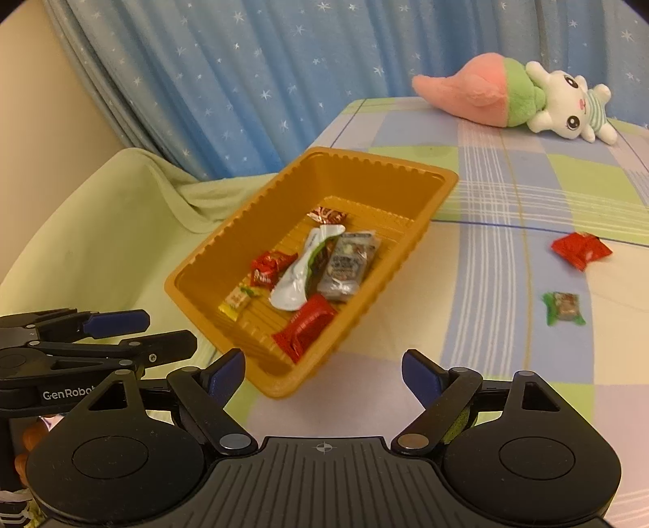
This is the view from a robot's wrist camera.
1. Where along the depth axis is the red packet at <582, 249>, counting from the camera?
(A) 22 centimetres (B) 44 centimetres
(A) 22 centimetres
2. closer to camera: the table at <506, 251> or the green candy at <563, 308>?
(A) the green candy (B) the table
(A) the green candy
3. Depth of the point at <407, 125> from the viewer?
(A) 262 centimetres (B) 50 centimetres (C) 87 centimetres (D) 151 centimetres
(B) 50 centimetres
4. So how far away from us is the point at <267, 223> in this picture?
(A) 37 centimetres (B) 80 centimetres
(A) 37 centimetres
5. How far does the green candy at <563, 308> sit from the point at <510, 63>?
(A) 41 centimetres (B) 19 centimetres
(A) 41 centimetres
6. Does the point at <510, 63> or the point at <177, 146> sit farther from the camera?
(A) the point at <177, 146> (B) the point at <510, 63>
(A) the point at <177, 146>
